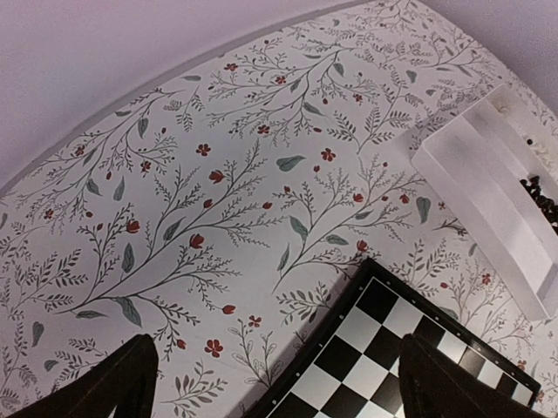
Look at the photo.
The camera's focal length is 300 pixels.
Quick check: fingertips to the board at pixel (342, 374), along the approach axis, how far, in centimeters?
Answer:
Something like 7.7 cm.
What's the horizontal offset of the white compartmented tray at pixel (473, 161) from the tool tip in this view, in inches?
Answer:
For the white compartmented tray at pixel (473, 161): 10.3 in to the right.
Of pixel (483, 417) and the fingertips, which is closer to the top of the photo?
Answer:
The fingertips are closer to the top edge than pixel (483, 417).
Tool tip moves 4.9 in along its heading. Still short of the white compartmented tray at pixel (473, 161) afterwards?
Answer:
Yes.
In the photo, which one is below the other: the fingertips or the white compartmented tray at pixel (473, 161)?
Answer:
The fingertips appear below the white compartmented tray at pixel (473, 161) in the photo.
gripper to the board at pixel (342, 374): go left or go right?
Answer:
I'd say right.
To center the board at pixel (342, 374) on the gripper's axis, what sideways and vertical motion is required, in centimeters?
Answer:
The in-plane displacement from the gripper axis to the board at pixel (342, 374) amounts to 5.6 cm to the right and 14.1 cm down.
